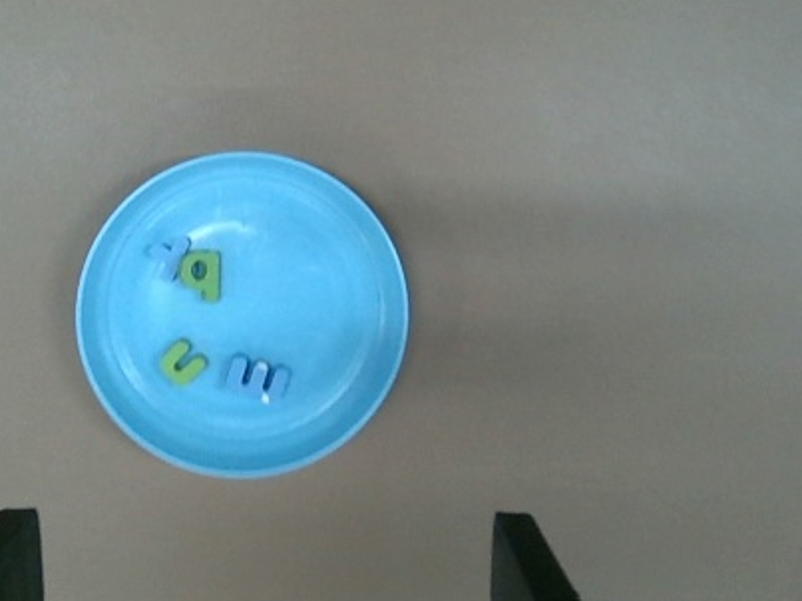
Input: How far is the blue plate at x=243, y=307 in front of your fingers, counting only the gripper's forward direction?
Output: I'd say 32.6 cm.
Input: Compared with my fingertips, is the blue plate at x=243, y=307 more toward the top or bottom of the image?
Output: The blue plate at x=243, y=307 is nearer the top of the image than the fingertips.
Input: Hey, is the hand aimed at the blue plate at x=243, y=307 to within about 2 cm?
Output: No
